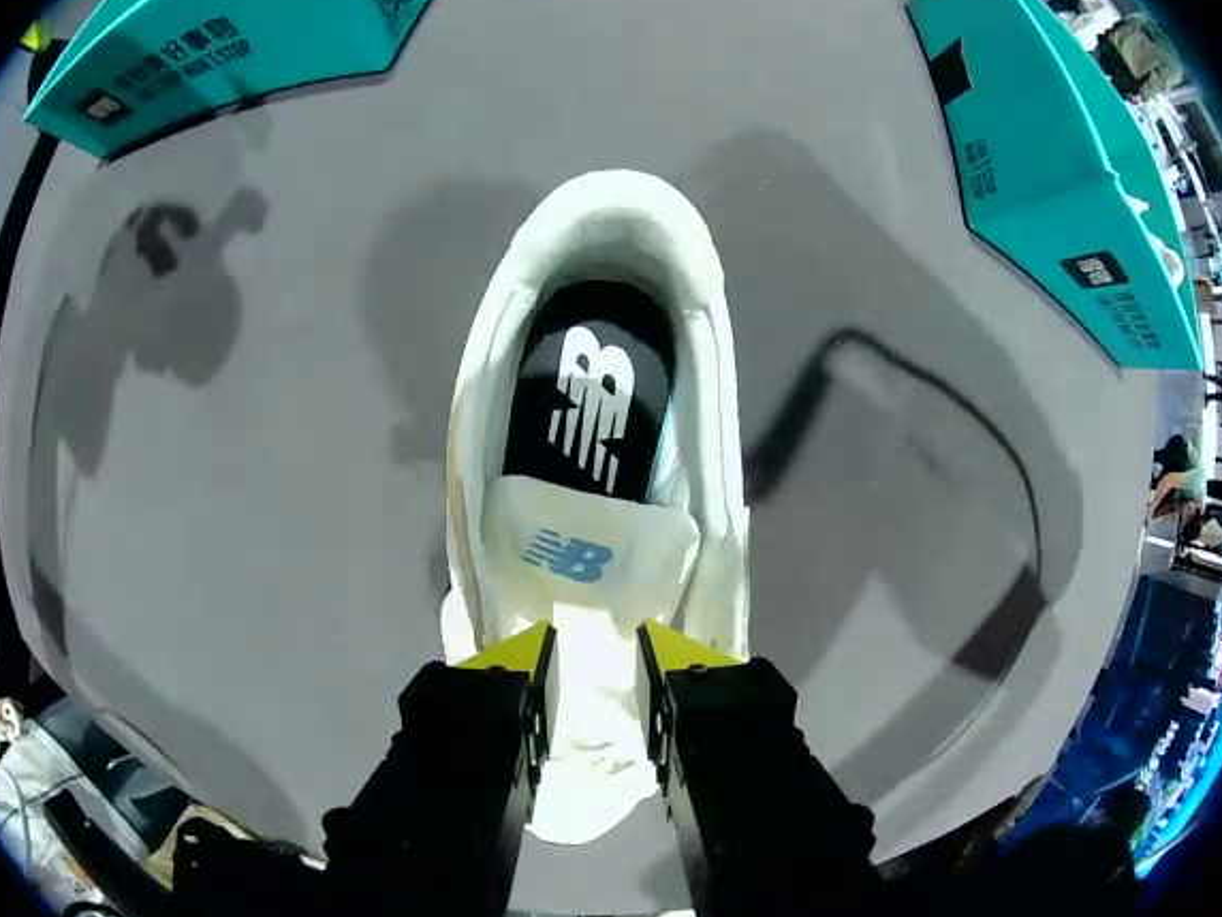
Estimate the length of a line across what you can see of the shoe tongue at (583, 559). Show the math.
Actual size ≈ 3.0 cm
Edge pixels: (574, 604), (597, 497)
Size in pixels = √((597 − 574)² + (604 − 497)²) = 109 px
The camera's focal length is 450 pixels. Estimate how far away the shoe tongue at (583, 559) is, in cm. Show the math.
Depth = focal length × actual size ÷ size in pixels = 450 × 3.0 ÷ 109 = 12.4 cm
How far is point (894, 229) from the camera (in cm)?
20.9
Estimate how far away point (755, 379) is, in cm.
21.1
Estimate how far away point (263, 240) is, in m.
0.18
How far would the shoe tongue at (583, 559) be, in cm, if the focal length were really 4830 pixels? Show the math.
Depth = focal length × actual size ÷ size in pixels = 4830 × 3.0 ÷ 109 = 132.9 cm
